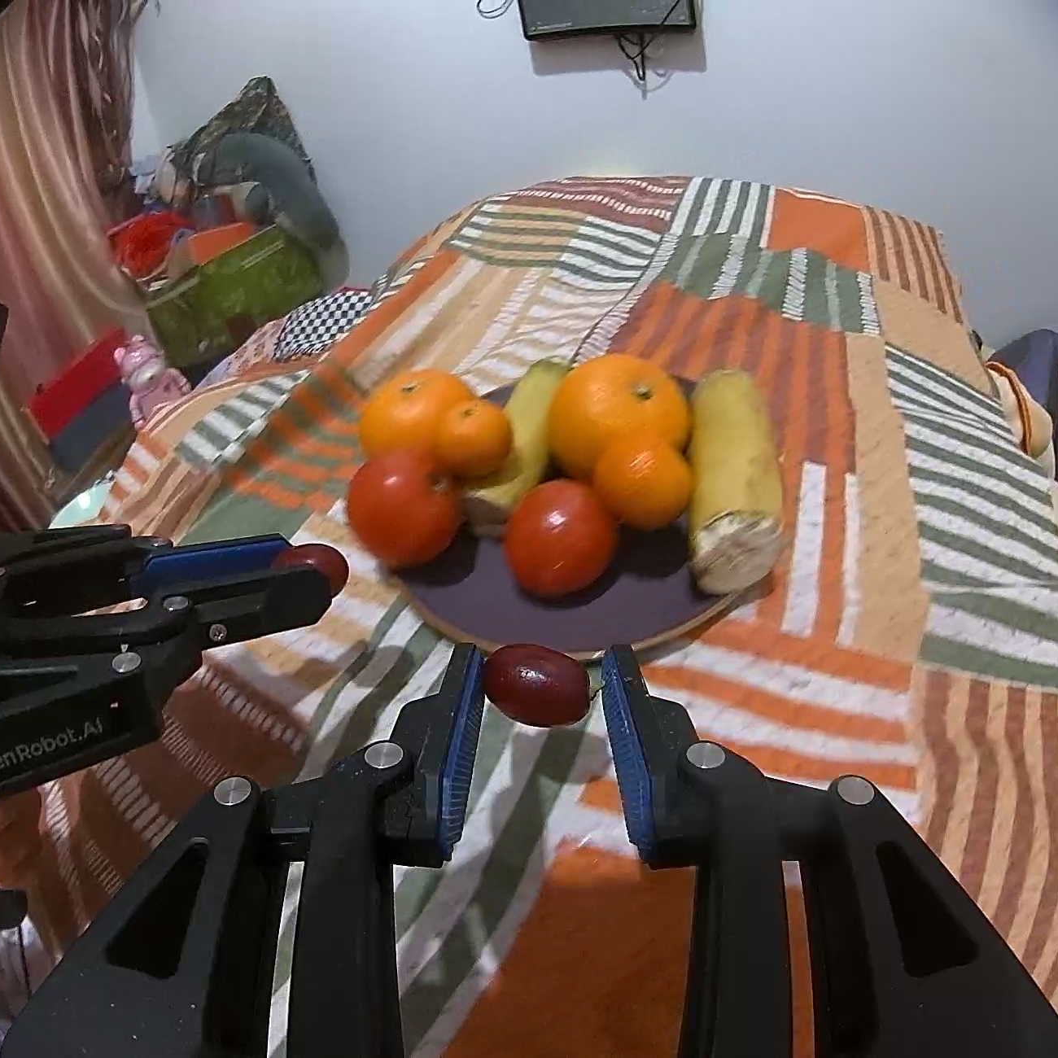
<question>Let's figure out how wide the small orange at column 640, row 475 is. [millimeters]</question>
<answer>about 37 millimetres</answer>
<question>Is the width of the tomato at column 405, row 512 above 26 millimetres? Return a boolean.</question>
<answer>true</answer>
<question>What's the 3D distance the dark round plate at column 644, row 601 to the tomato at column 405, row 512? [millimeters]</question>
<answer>about 99 millimetres</answer>
